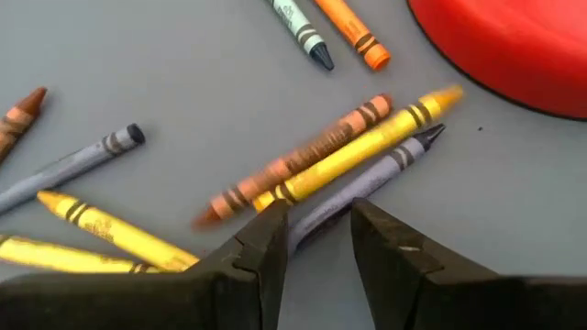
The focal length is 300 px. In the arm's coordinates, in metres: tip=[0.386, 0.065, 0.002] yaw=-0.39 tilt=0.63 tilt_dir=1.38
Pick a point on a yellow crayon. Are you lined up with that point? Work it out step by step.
Yellow crayon: pixel (358, 151)
Spot straight below the gripper: (323, 214)
Offset right in the image ≈ 0.013 m
Offset up in the image ≈ 0.023 m
Image right, in the arm's axes = (cos(yaw), sin(yaw)) = (cos(-0.39), sin(-0.39)) = (0.925, -0.380)
Image up, in the arm's axes = (-sin(yaw), cos(yaw)) = (0.380, 0.925)
Move = offset right × image right + offset up × image up = 0.013 × (0.925, -0.380) + 0.023 × (0.380, 0.925) = (0.021, 0.016) m
New position = tip + move = (0.386, 0.065) + (0.021, 0.016) = (0.407, 0.081) m
Length of the move = √(0.021² + 0.016²) = 0.026 m
Lined up (within 0.02 m)? 0.026 ≥ 0.02, so no
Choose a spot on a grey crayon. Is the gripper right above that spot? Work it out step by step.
Grey crayon: pixel (376, 174)
Spot straight below the gripper: (323, 214)
Offset right in the image ≈ 0.020 m
Offset up in the image ≈ 0.015 m
Image right, in the arm's axes = (cos(yaw), sin(yaw)) = (cos(-0.39), sin(-0.39)) = (0.925, -0.380)
Image up, in the arm's axes = (-sin(yaw), cos(yaw)) = (0.380, 0.925)
Move = offset right × image right + offset up × image up = 0.020 × (0.925, -0.380) + 0.015 × (0.380, 0.925) = (0.024, 0.006) m
New position = tip + move = (0.386, 0.065) + (0.024, 0.006) = (0.410, 0.071) m
Length of the move = √(0.024² + 0.006²) = 0.025 m
Lined up (within 0.02 m)? 0.025 ≥ 0.02, so no
